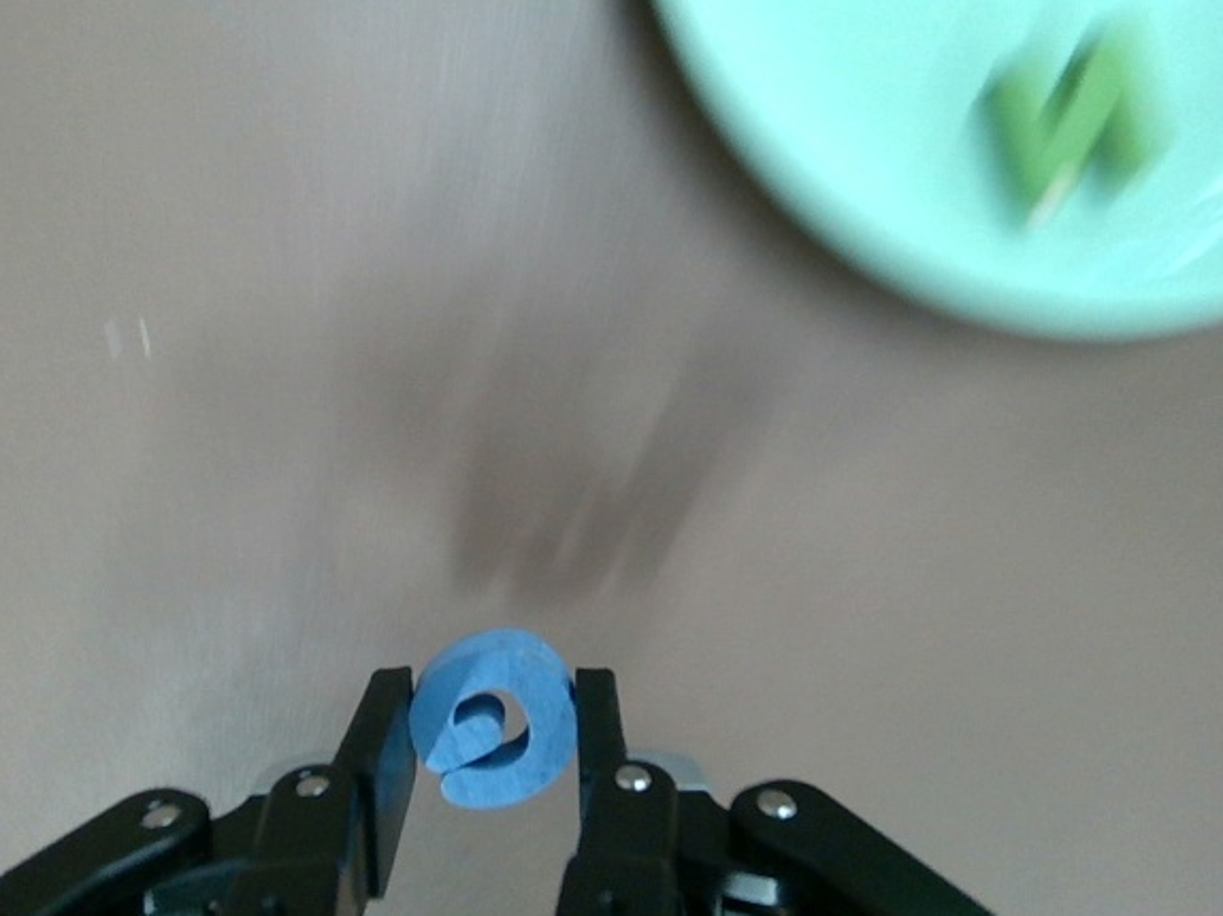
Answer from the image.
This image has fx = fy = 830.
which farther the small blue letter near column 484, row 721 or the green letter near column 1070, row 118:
The green letter
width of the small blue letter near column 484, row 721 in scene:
0.031m
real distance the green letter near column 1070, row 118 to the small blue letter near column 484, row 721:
0.170m
